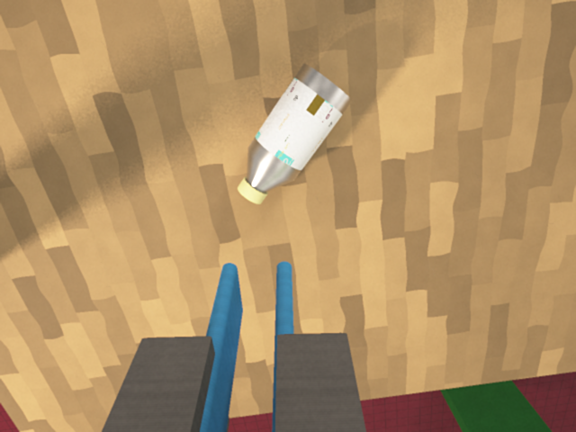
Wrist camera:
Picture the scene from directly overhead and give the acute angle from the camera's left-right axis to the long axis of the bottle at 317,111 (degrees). Approximately 55°.
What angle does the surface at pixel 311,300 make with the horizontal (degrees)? Approximately 0°.
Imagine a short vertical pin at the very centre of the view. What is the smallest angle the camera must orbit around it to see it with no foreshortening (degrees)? Approximately 67°.
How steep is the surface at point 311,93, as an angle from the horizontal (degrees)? Approximately 20°.
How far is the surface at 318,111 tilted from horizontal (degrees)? Approximately 8°.
